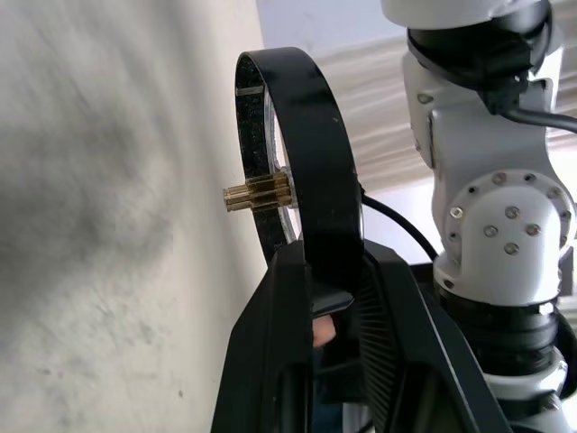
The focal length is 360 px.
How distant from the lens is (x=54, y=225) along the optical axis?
90 mm

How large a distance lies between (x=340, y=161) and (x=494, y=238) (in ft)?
0.365

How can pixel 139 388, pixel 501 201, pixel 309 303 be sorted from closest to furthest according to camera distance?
pixel 309 303 < pixel 139 388 < pixel 501 201

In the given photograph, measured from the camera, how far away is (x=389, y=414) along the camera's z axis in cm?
6.6

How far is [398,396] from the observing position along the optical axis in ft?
0.205

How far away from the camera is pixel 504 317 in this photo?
167mm

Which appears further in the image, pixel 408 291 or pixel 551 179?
pixel 551 179

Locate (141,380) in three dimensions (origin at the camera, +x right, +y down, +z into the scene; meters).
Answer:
(-0.049, 0.054, 0.118)

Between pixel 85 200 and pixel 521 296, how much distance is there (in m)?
0.181

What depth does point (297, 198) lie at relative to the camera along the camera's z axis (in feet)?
0.271

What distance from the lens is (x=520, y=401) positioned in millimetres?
176

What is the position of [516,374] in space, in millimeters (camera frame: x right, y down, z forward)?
(115, 79, 177)

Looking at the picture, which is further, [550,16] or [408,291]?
[550,16]

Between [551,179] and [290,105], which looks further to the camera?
[551,179]

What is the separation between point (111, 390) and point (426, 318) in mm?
92

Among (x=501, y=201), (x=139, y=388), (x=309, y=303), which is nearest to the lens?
(x=309, y=303)

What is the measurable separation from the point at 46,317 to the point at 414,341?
0.084m

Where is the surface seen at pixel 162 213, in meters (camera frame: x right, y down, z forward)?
(-0.053, -0.002, 0.149)

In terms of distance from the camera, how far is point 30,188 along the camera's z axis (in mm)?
84

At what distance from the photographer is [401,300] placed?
0.069 m

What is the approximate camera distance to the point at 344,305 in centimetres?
9.4

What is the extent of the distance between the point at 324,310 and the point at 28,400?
0.072 m

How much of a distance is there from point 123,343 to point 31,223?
0.159 feet
